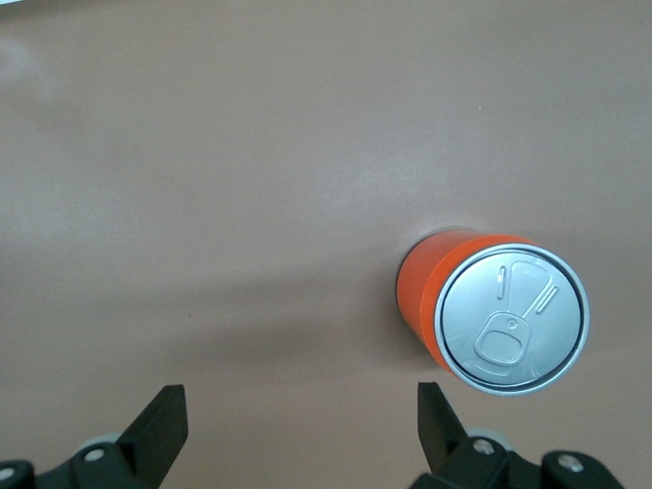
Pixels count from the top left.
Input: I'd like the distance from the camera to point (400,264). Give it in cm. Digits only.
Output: 62.6
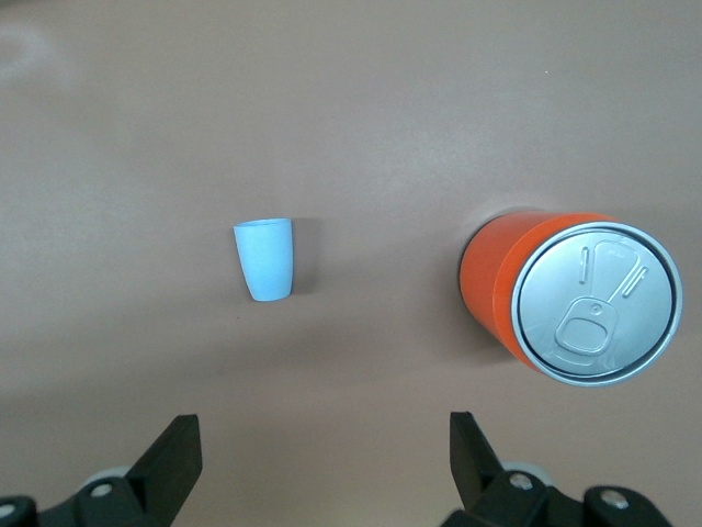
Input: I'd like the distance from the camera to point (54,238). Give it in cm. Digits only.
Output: 64.3
